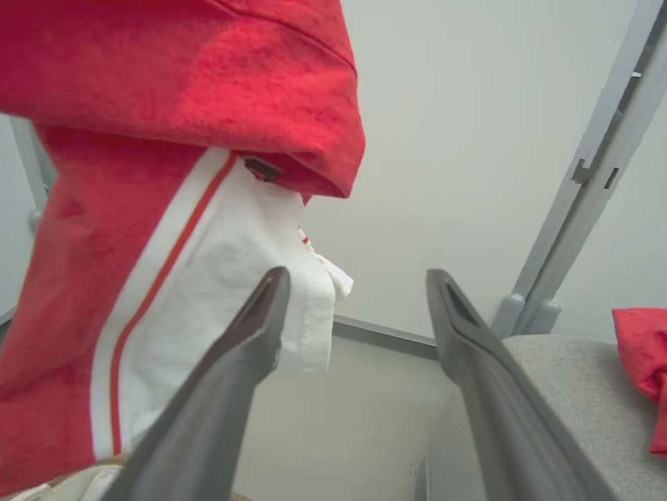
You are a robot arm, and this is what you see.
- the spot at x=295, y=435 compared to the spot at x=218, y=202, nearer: The spot at x=218, y=202
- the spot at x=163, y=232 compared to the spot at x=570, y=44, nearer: The spot at x=163, y=232
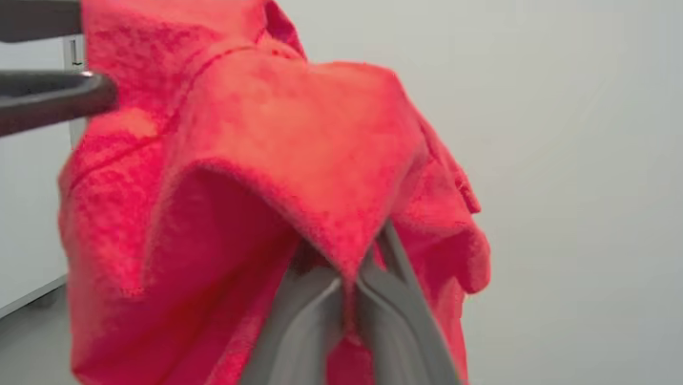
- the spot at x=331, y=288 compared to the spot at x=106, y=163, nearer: The spot at x=331, y=288
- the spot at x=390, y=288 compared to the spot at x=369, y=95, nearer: The spot at x=390, y=288
